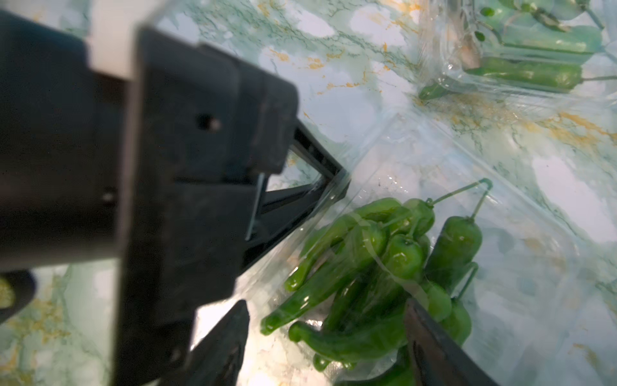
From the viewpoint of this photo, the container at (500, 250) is 17.9 cm away.
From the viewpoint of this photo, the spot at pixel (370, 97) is 20.6 cm away.
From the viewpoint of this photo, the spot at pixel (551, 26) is 15.7 cm away.
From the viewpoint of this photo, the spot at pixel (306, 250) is 15.7 cm away.
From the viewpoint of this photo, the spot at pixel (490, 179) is 19.2 cm away.
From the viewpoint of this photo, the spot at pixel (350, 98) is 20.4 cm away.
